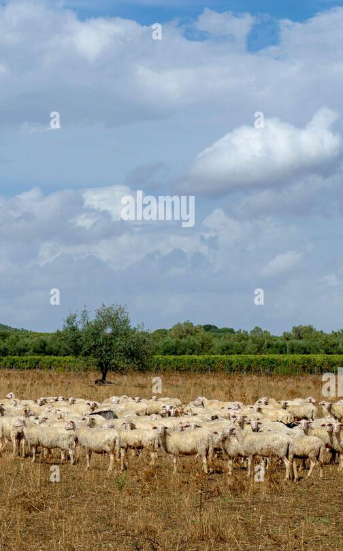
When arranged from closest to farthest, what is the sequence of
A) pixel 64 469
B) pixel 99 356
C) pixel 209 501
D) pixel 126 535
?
pixel 126 535, pixel 209 501, pixel 64 469, pixel 99 356

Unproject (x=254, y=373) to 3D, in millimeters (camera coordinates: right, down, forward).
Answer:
(6753, 8056, 67144)

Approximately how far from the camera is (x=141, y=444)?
2193 cm

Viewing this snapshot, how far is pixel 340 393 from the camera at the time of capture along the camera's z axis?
162 ft

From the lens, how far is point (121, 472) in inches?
825

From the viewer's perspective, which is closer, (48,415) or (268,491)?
(268,491)

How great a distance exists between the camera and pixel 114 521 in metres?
15.7

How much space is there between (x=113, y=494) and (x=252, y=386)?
1287 inches

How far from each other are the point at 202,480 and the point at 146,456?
3.65 m

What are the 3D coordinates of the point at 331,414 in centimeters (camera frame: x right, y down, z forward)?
(625, 546, 3230)

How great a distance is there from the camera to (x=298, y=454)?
67.7ft

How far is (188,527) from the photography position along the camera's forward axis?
49.6 feet

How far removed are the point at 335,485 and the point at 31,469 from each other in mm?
7646

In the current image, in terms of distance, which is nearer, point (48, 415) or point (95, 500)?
point (95, 500)

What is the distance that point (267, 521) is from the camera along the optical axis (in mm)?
16069

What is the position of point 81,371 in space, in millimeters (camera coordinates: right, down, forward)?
(-7085, 7526, 64236)

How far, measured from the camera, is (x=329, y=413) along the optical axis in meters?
32.6

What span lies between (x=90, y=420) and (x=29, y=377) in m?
35.0

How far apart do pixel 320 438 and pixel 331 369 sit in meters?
47.9

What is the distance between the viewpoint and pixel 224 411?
2764 centimetres

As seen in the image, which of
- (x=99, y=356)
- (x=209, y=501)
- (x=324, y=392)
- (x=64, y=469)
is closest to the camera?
(x=209, y=501)

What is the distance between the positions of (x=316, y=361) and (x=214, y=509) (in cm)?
5564

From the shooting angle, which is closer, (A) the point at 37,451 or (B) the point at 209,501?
(B) the point at 209,501
